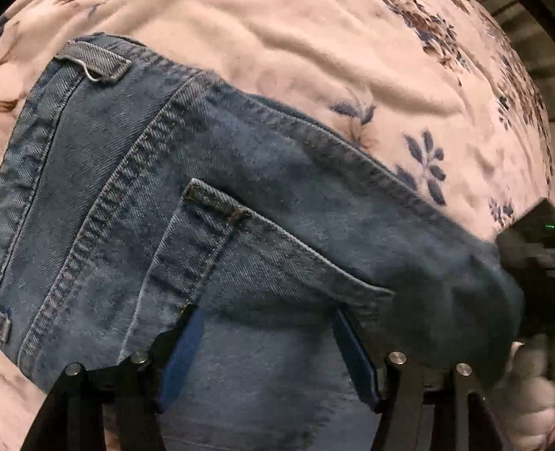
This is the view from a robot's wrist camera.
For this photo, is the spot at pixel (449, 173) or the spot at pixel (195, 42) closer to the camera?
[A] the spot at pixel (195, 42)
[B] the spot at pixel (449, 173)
A
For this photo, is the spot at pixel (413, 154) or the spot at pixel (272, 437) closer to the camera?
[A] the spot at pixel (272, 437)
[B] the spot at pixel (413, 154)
A
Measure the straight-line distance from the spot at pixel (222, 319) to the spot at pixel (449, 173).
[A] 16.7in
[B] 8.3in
B
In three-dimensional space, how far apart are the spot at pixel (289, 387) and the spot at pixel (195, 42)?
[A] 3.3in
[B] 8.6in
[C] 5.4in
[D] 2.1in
B
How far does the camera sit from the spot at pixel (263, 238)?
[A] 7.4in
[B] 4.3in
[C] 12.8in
B
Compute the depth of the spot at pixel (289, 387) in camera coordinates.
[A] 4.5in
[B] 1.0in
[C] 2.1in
A
